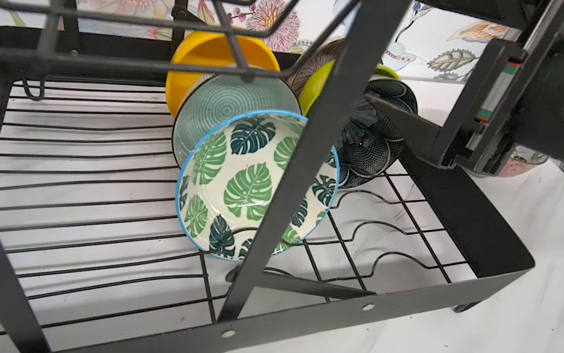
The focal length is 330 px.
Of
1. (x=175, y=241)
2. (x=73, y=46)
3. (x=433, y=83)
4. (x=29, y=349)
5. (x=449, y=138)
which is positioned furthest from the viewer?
(x=433, y=83)

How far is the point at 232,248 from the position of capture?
0.878 feet

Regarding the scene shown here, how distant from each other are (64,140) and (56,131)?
1.7 cm

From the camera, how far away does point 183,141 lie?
0.261m

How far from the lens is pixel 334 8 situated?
555mm

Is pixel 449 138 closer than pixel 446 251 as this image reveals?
Yes

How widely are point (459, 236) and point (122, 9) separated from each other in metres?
0.469

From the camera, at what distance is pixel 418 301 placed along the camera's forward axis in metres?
0.245

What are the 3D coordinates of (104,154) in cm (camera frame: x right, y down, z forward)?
(-16.8, -1.9, 30.8)

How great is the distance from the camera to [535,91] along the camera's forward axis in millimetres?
193

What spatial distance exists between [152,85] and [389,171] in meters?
0.283

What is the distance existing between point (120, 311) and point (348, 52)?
22.3 centimetres

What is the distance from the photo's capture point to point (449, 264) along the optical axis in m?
0.319

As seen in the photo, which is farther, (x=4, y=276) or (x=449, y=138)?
(x=449, y=138)

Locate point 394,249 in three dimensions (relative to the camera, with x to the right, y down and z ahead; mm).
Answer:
(105, 65, 321)

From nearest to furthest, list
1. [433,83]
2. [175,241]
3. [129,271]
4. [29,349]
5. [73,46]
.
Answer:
[29,349], [129,271], [175,241], [73,46], [433,83]

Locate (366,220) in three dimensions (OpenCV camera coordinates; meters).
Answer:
(0.081, 0.042, 0.334)

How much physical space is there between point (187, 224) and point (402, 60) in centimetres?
56.7

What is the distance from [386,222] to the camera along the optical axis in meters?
0.340

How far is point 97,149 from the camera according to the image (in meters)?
0.310

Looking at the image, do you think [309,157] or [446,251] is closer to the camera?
[309,157]

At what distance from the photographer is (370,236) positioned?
32.3cm

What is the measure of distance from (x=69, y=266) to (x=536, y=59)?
1.024 ft
